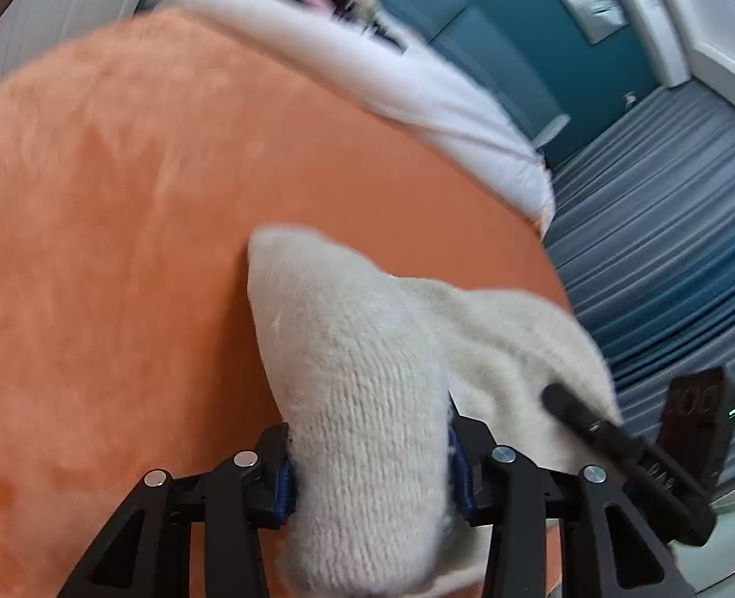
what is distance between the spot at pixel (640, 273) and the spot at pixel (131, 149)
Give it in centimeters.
Approximately 214.3 centimetres.

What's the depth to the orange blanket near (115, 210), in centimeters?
20.5 centimetres.

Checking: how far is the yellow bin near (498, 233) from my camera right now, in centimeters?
I don't see the yellow bin anywhere in the frame.

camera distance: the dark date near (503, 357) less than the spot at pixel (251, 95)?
I can't find the dark date in this picture.

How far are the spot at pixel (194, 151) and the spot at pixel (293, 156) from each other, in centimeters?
Roughly 15.1 centimetres.

